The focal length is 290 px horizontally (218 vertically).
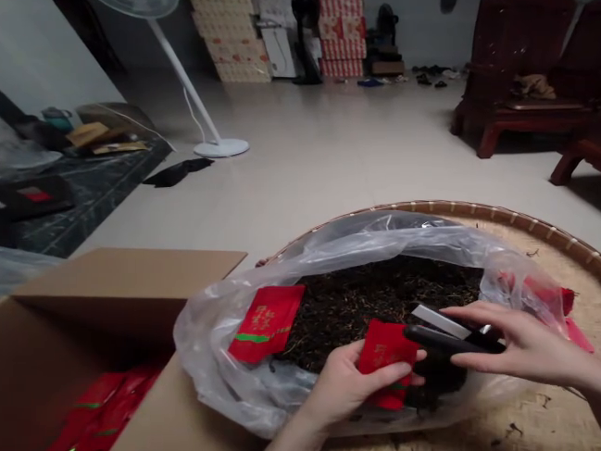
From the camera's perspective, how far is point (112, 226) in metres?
1.736

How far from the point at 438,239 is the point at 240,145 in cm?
202.8

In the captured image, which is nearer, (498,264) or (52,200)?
(498,264)

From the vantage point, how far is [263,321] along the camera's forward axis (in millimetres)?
430

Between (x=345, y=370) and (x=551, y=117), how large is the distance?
2.250 metres

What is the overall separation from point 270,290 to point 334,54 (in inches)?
184.26

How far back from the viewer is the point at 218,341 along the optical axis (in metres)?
0.415

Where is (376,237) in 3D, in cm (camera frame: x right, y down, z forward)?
(11.1, 2.4, 41.4)

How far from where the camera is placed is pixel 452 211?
656 mm

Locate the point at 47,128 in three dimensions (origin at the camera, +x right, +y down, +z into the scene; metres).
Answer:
(-1.233, -0.654, 2.040)

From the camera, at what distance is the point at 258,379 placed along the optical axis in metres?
0.375

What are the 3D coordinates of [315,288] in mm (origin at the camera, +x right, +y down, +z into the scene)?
(25, 129, 457)

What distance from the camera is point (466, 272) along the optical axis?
40.4cm

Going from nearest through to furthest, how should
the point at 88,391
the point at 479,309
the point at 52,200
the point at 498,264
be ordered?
1. the point at 479,309
2. the point at 498,264
3. the point at 88,391
4. the point at 52,200

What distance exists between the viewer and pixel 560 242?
486mm

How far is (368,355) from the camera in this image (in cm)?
27.6

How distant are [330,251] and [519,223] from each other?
49.7 cm

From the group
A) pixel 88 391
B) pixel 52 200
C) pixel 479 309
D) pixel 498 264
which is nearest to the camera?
pixel 479 309

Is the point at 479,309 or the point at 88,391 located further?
the point at 88,391

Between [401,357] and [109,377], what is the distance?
0.879 metres

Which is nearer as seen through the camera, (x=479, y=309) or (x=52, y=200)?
(x=479, y=309)

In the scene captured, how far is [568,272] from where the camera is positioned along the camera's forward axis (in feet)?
1.490

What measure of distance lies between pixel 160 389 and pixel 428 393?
360 millimetres
